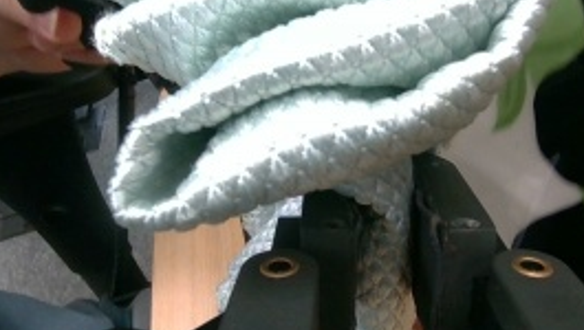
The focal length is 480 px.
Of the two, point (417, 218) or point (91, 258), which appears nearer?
point (417, 218)

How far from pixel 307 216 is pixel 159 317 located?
0.244 meters

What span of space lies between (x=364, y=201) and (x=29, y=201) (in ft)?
1.238

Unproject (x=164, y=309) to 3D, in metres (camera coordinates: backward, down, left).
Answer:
(-0.295, 0.087, 0.076)

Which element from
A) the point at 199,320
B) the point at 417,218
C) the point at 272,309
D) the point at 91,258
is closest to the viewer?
the point at 272,309

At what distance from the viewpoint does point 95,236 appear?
1.419 ft

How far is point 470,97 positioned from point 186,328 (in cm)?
25.5

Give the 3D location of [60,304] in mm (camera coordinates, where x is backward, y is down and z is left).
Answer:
(-1144, 322, 526)

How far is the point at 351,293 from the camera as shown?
0.077 metres

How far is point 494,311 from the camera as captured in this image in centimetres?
6.7

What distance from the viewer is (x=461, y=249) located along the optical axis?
7.1 centimetres

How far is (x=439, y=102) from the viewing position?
0.219 ft

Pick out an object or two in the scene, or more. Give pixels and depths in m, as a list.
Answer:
- quilted cloth (314, 58): 0.068 m

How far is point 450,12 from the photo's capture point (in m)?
0.065

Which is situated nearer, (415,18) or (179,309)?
(415,18)

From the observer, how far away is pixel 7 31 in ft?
0.774

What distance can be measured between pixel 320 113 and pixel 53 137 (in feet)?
1.089

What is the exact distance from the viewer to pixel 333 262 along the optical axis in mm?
76
